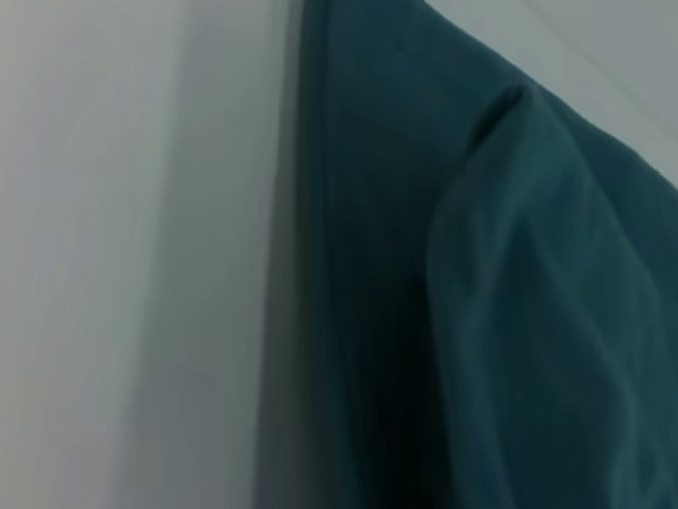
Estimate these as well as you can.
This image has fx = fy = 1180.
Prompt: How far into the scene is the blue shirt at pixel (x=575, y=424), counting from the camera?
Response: Approximately 25.3 cm

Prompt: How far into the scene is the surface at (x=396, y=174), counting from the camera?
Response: Approximately 28.1 cm

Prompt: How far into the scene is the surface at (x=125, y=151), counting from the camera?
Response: Approximately 22.7 cm

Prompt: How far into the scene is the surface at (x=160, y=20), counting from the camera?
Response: Approximately 24.8 cm

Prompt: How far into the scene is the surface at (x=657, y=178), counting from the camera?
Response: Approximately 38.6 cm

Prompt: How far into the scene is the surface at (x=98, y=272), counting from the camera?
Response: Approximately 21.2 cm

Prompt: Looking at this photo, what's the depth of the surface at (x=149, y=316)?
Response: Approximately 21.7 cm

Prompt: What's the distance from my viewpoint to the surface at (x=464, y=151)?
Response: Approximately 30.4 cm

